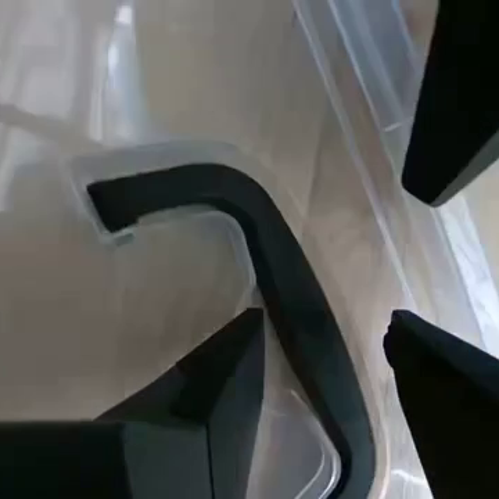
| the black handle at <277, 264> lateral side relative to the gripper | Left |
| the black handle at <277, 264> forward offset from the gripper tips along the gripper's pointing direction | 1.4 centimeters |
